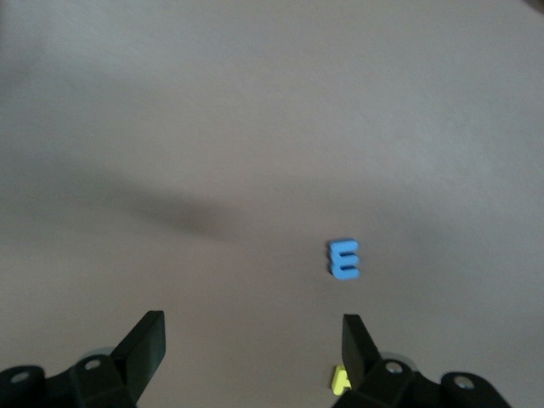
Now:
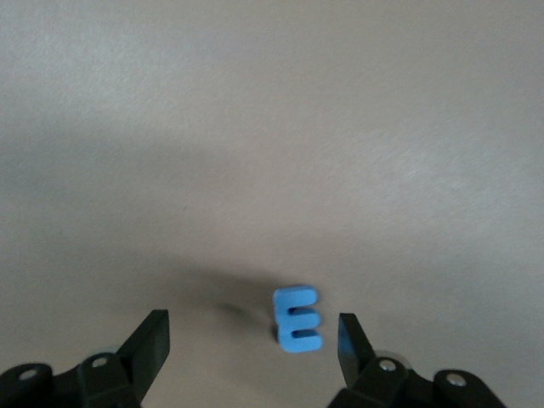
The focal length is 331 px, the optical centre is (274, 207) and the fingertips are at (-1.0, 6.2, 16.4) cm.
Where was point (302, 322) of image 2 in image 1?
[347, 261]
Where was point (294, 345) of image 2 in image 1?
[342, 275]
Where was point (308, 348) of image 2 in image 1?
[352, 276]
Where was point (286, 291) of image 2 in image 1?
[338, 242]
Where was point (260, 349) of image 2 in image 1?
[319, 277]
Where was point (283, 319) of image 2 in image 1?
[335, 258]
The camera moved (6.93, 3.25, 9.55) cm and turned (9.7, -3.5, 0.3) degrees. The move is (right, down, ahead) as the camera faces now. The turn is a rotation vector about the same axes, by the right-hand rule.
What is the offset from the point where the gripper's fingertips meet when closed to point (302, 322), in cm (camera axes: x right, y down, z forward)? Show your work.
Match in image 1: (347, 261)
Lens distortion: small
With the camera's turn undone = (347, 261) rotated by (-9.7, 3.5, -0.3) degrees = (373, 322)
Shift in x = 373 - 302 = 71 px
Pixels from centre = 373 - 274 = 99 px
Depth = (focal length * move right - pixels from centre * move ahead) / shift = (331 * 6.93 - 99 * 9.55) / 71 = (2293.83 - 945.45) / 71 = 1348.38 / 71 = 19.0 cm
Right of the camera = (x - centre x) * depth / focal length = (302 - 274) * 19.0 / 331 = 1.6 cm
Down from the camera = (y - centre y) * depth / focal length = (322 - 207) * 19.0 / 331 = 6.6 cm
From the fingertips = (right, down, depth) - fingertips = (1.6, 6.6, 19.0) - (-1.0, 6.2, 16.4) = (2.6, 0.4, 2.6) cm
Between the fingers? no
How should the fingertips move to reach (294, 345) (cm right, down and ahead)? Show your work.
Match in image 1: (342, 275)
Lens distortion: small
With the camera's turn undone = (342, 275) rotated by (-9.7, 3.5, -0.3) degrees = (368, 337)
Shift in x = 368 - 294 = 74 px
Pixels from centre = 368 - 274 = 94 px
Depth = (focal length * move right - pixels from centre * move ahead) / shift = (331 * 6.93 - 94 * 9.55) / 74 = (2293.83 - 897.7) / 74 = 1396.13 / 74 = 18.9 cm
Right of the camera = (x - centre x) * depth / focal length = (294 - 274) * 18.9 / 331 = 1.1 cm
Down from the camera = (y - centre y) * depth / focal length = (345 - 207) * 18.9 / 331 = 7.9 cm
From the fingertips = (right, down, depth) - fingertips = (1.1, 7.9, 18.9) - (-1.0, 6.2, 16.4) = (2.1, 1.7, 2.5) cm
Between the fingers? no
